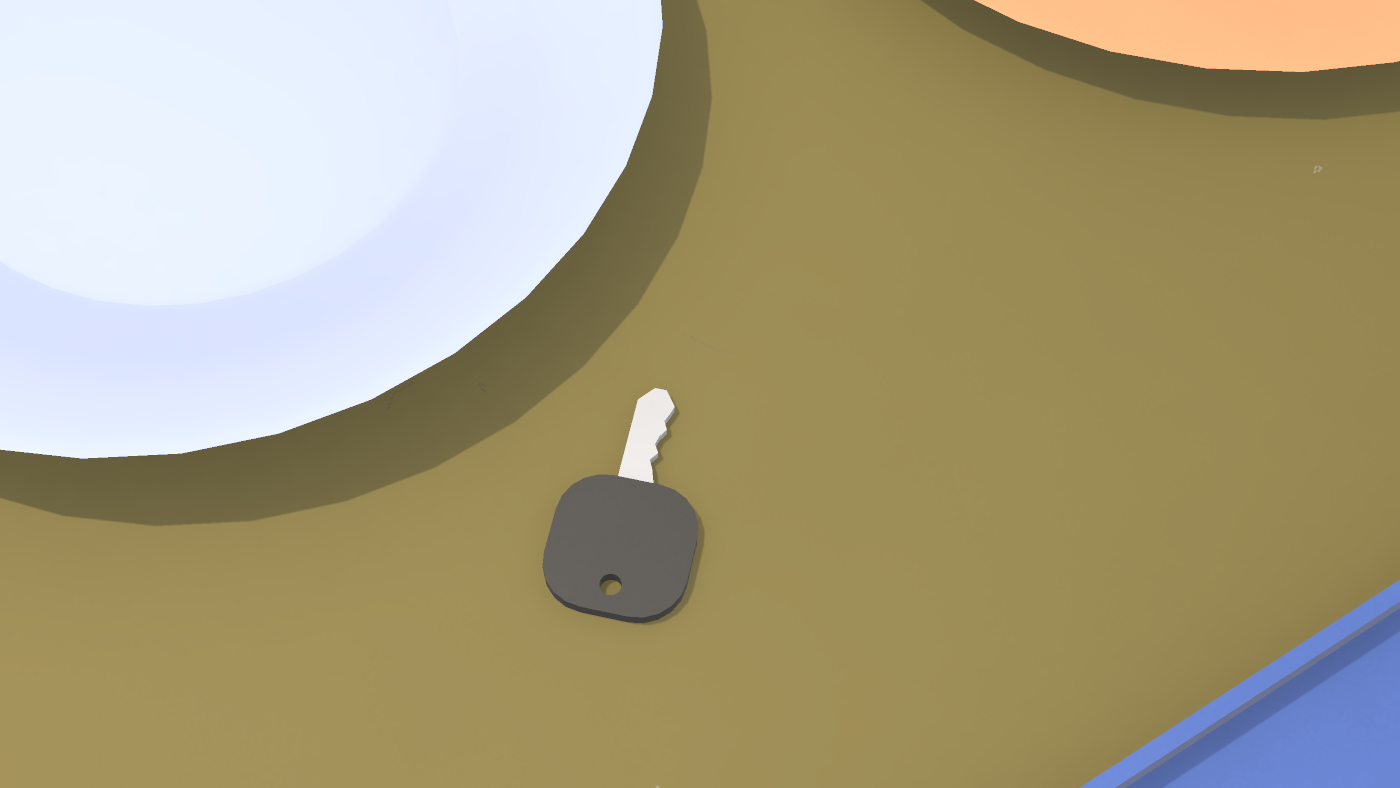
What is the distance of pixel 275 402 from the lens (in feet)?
1.081

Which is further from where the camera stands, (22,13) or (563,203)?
(22,13)

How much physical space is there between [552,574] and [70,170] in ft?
0.419

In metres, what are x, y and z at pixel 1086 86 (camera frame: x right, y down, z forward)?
(0.079, -0.063, 0.389)

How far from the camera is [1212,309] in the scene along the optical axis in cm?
36.5

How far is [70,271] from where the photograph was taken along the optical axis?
0.360 metres

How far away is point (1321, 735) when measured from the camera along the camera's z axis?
1.061ft

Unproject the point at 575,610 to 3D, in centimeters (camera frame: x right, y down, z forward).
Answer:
(-2.2, 3.8, 33.5)

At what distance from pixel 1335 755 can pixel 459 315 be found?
168 millimetres

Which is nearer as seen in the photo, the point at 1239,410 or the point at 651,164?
the point at 1239,410

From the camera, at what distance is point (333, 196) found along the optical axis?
36.9 cm

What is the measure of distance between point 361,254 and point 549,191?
0.127ft

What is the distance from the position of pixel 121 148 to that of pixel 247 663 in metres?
0.110

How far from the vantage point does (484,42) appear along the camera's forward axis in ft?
1.260

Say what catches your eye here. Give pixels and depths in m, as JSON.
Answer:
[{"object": "key", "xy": [624, 532], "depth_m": 0.339}]

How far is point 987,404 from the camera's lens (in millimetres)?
355

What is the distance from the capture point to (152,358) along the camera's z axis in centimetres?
34.5

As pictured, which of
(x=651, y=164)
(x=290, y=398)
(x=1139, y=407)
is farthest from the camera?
(x=651, y=164)
